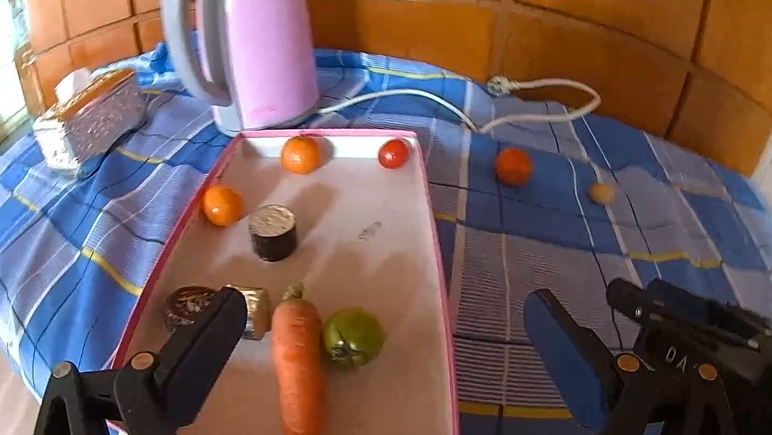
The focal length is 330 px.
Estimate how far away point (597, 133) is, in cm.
43.1
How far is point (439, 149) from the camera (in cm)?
36.7
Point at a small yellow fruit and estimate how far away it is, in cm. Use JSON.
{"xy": [602, 191], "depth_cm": 30.8}
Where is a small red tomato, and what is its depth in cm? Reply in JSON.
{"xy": [392, 154], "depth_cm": 31.5}
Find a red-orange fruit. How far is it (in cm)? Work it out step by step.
Pixel: (513, 166)
Opposite edges: (512, 147), (512, 185)
Size in pixels = 185 - 147 = 38 px
Actual size ~ 3.8 cm
Depth = focal length * actual size / size in pixels = 330 * 3.8 / 38 = 33.0 cm
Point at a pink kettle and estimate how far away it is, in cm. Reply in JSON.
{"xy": [257, 31], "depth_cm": 30.2}
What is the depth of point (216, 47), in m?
0.294
